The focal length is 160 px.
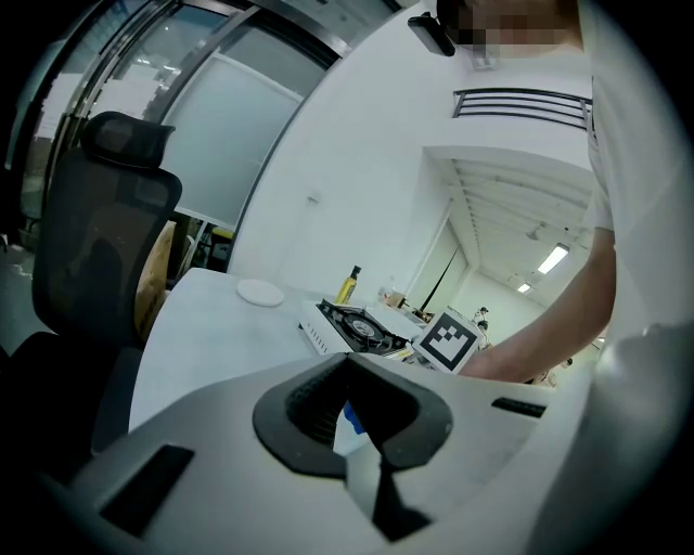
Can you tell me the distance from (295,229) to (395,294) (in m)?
1.667

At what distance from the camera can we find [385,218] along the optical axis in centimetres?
158.6

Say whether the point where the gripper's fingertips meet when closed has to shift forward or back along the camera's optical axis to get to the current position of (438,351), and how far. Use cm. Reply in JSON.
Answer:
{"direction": "forward", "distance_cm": 5.6}

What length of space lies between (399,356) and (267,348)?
32.2 centimetres

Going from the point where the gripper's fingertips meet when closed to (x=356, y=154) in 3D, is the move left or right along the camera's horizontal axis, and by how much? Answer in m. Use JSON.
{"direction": "right", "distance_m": 0.086}

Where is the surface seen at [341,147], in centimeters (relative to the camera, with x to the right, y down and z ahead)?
(-2.4, -94.7, 104.5)

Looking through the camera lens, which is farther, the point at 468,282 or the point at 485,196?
the point at 468,282

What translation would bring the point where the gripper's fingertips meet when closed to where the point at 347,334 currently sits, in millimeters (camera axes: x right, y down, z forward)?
(0, 92, 271)

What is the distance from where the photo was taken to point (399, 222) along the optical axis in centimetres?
173.6

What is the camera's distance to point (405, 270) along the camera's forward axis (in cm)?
222.5

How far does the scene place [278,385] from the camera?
0.065 m

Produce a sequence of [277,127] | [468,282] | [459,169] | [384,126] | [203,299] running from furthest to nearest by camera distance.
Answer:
[468,282] → [459,169] → [384,126] → [277,127] → [203,299]

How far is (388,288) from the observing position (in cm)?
83.0

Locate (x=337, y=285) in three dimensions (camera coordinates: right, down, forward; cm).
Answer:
(-6.5, 11.1, 160.7)

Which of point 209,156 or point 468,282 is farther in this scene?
point 468,282

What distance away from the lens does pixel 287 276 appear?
1268mm

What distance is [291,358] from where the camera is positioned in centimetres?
33.3

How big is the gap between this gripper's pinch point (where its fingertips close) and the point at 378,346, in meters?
0.321

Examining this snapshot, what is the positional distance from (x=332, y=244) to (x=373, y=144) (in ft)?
3.075

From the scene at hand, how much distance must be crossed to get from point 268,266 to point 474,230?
13.480 feet

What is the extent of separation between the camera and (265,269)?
44.70 inches

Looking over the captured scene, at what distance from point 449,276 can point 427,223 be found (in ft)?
8.940

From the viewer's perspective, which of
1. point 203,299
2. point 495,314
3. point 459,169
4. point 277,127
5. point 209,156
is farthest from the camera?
point 495,314

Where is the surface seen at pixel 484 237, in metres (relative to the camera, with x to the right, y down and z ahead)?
(3.248, -0.849, 3.079)

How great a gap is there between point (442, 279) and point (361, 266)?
3197 millimetres

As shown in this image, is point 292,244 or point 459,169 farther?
point 459,169

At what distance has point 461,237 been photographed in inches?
128.31
